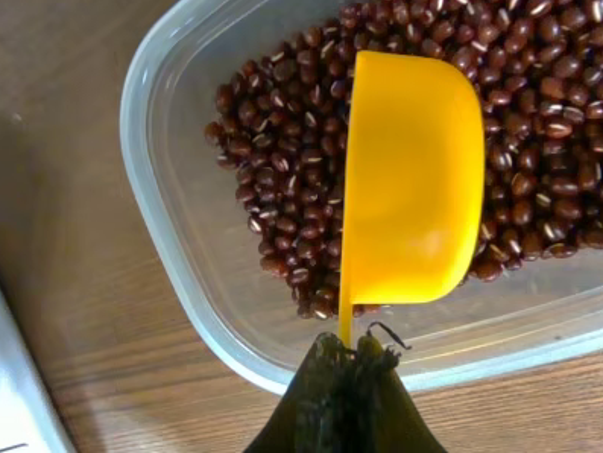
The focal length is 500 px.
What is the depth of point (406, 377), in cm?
12.4
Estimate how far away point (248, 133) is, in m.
0.164
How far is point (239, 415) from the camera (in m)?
0.243
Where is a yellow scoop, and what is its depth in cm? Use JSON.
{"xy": [415, 146], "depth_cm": 10.4}
